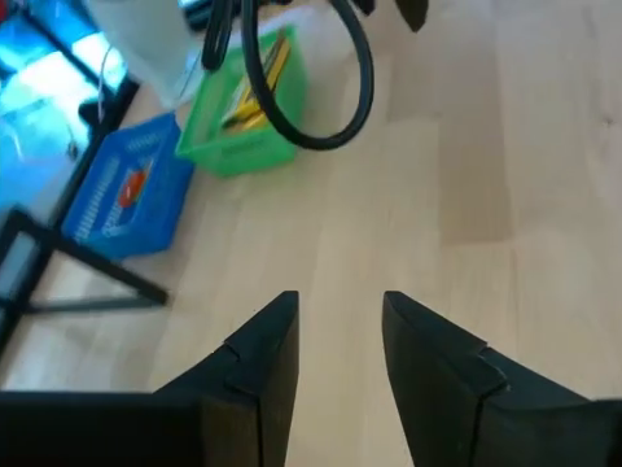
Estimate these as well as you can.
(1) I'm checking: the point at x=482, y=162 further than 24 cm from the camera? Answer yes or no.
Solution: yes
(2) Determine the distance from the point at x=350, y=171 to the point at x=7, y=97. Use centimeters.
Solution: approx. 465.6 cm
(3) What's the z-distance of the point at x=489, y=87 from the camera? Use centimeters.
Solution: approx. 34.8 cm
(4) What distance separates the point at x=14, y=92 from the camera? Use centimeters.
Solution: approx. 380.4 cm
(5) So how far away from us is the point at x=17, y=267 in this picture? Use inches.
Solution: approx. 20.2 in
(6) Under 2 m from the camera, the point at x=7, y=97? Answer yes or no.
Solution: no
